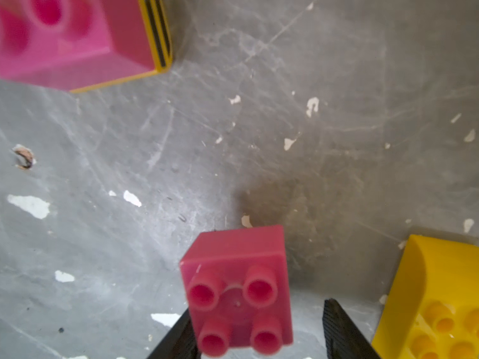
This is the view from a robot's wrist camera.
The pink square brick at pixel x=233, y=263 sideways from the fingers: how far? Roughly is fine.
Left 9 millimeters.
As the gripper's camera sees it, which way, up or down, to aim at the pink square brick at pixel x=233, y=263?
Up.
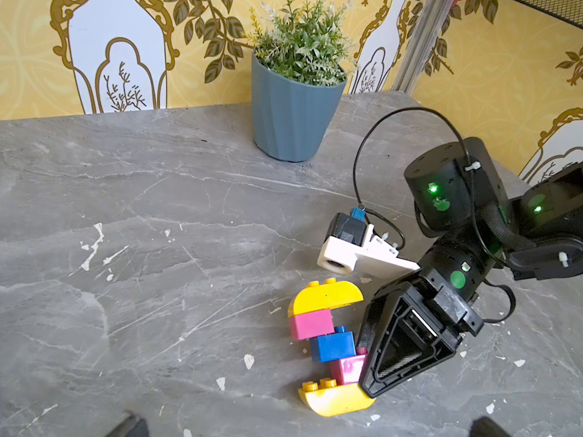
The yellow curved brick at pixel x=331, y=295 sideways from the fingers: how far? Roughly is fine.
Right 23 millimeters.
